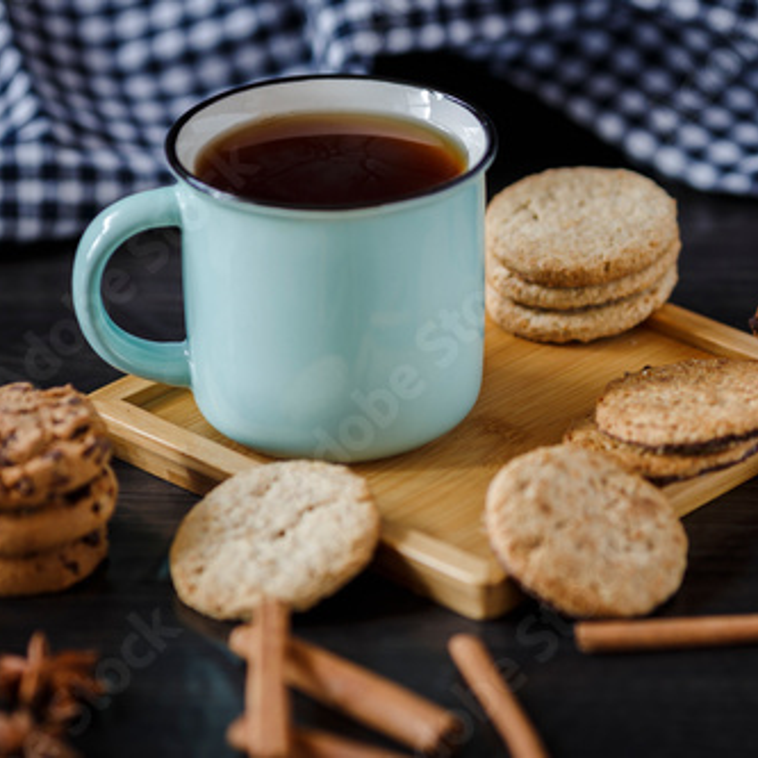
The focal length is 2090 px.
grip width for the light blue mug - 10.0 centimetres
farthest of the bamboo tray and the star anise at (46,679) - The bamboo tray
